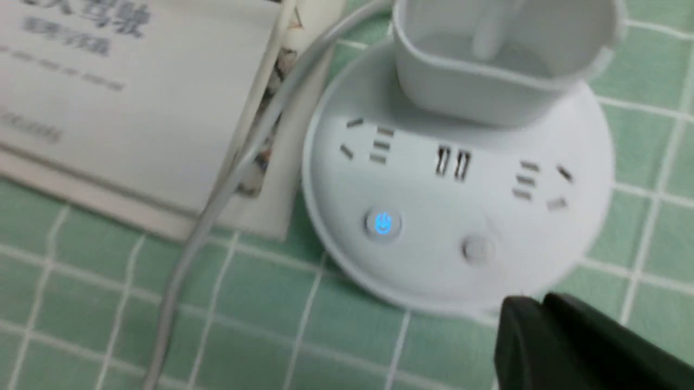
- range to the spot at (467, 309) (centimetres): 21.4
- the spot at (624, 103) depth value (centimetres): 23.9
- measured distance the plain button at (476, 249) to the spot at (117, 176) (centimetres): 16.2
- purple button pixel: Purple button not visible
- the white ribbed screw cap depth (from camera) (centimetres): White ribbed screw cap not visible
